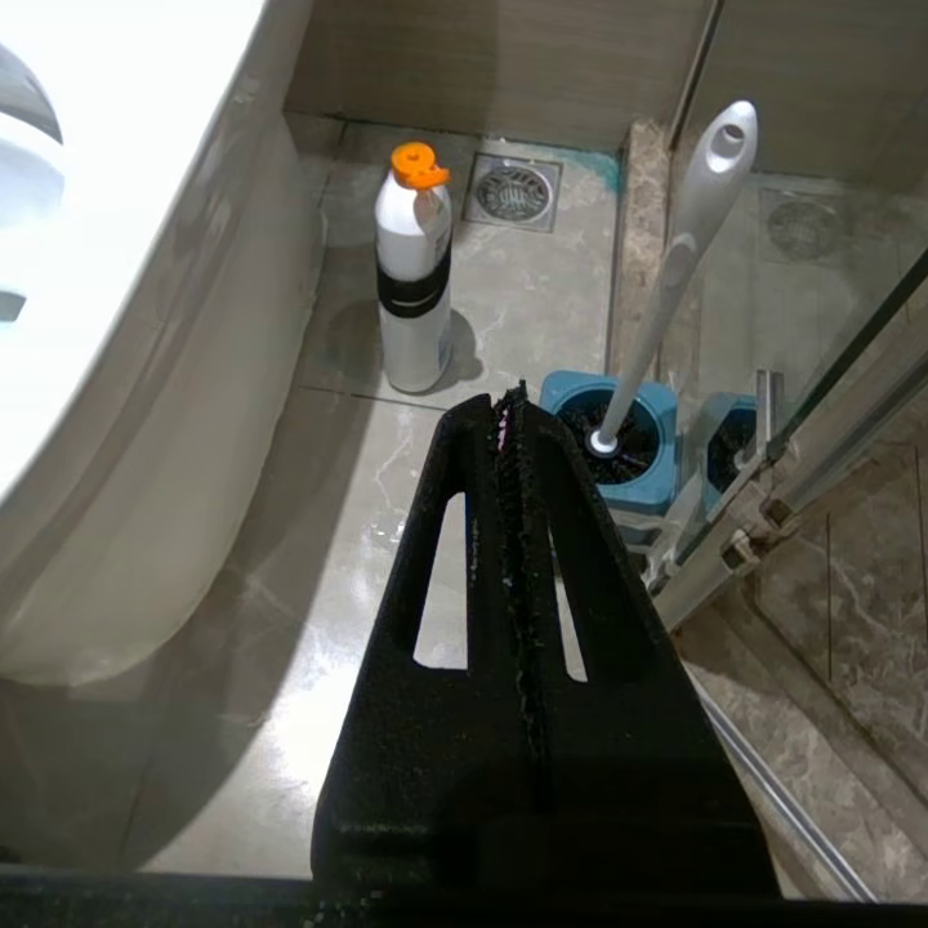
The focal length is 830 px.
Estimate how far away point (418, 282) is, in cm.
64.5
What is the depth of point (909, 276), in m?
0.284
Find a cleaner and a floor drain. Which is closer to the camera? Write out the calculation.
Cleaner: pixel (415, 201), depth ≈ 57.9 cm
Floor drain: pixel (512, 188), depth ≈ 90.1 cm
Compare the depths: 57.9 < 90.1
Closer to the camera: cleaner
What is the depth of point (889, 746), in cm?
63.1
